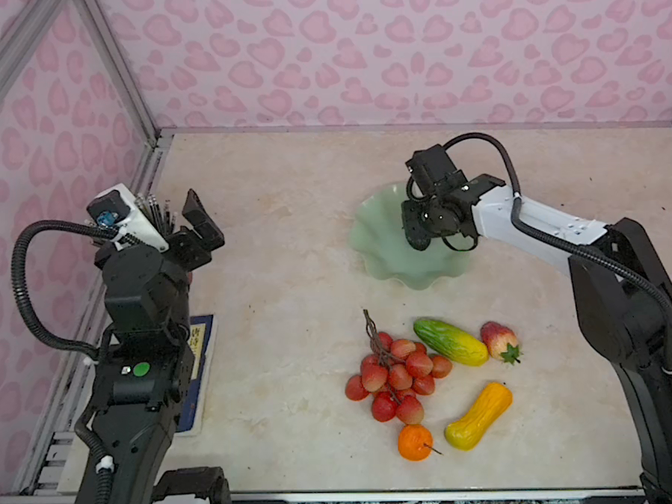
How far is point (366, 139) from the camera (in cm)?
122.9
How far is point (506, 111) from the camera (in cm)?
124.8
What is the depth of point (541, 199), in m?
1.113
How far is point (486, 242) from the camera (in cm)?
104.5
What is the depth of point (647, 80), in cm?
118.7
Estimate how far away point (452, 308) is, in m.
0.963
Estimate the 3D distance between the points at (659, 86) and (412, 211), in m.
0.656
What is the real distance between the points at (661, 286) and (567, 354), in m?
0.352
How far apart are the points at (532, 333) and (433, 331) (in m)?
0.173
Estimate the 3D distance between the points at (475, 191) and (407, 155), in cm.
45.7
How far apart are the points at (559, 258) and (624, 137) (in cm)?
69.5
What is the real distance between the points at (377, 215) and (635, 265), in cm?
51.8
